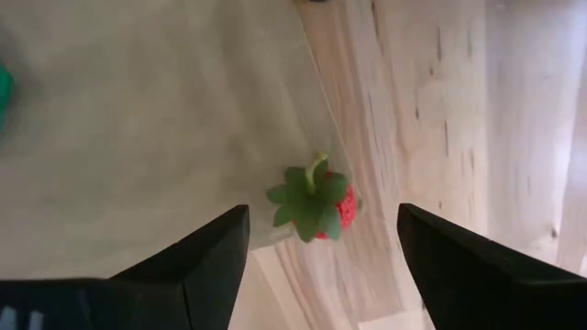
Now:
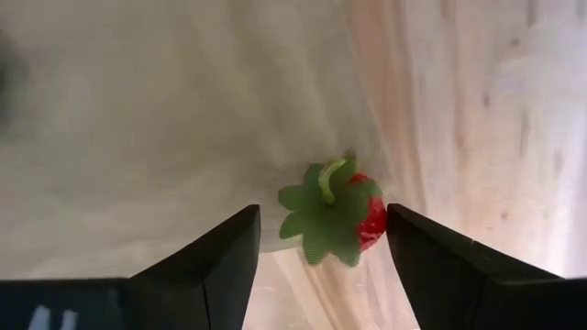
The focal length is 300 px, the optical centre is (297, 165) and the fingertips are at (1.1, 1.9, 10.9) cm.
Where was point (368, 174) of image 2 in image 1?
[337, 172]
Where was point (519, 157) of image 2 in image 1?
[445, 156]
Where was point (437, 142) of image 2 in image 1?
[384, 147]
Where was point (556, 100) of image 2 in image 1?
[465, 112]
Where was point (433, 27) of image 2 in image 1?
[375, 61]
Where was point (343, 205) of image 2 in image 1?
[323, 194]
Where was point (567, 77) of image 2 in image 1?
[468, 95]
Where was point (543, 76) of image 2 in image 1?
[453, 95]
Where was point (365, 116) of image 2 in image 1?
[329, 125]
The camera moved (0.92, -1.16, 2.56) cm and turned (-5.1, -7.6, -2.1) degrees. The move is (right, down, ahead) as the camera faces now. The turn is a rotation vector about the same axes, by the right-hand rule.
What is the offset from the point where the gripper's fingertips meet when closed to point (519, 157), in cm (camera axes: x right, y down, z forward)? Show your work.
Match in image 1: (445, 156)
Lens distortion: small
Without the rotation = (445, 156) rotated by (5.1, 7.6, 2.1) degrees = (500, 134)
Parallax in y = 134 - 157 = -23 px
Pixels from centre = 134 - 165 = -31 px
Depth = (focal length × move down - pixels from centre × move ahead) / parallax = (300 × (-1.16) - (-31) × 2.56) / (-23) = (-348 - (-79.36)) / (-23) = -268.64 / (-23) = 11.7 cm
Right of the camera = (x - centre x) × depth / focal length = (519 - 297) × 11.7 / 300 = 8.7 cm
Down from the camera = (y - centre y) × depth / focal length = (157 - 165) × 11.7 / 300 = -0.3 cm
Offset = (right, down, depth) - fingertips = (8.7, -0.3, 11.7) - (1.1, 1.9, 10.9) = (7.6, -2.2, 0.8) cm
Between the fingers? no
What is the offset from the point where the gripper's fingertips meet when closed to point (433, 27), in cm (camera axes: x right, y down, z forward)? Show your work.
Match in image 1: (375, 61)
Lens distortion: small
Without the rotation = (375, 61) rotated by (5.1, 7.6, 2.1) degrees = (428, 28)
Parallax in x = 428 - 433 = -5 px, too small to triangulate
Estimated depth ≈ 9.4 cm
Right of the camera = (x - centre x) × depth / focal length = (433 - 297) × 9.4 / 300 = 4.3 cm
Down from the camera = (y - centre y) × depth / focal length = (27 - 165) × 9.4 / 300 = -4.3 cm
Offset = (right, down, depth) - fingertips = (4.3, -4.3, 9.4) - (1.1, 1.9, 10.9) = (3.2, -6.2, -1.5) cm
Between the fingers? no
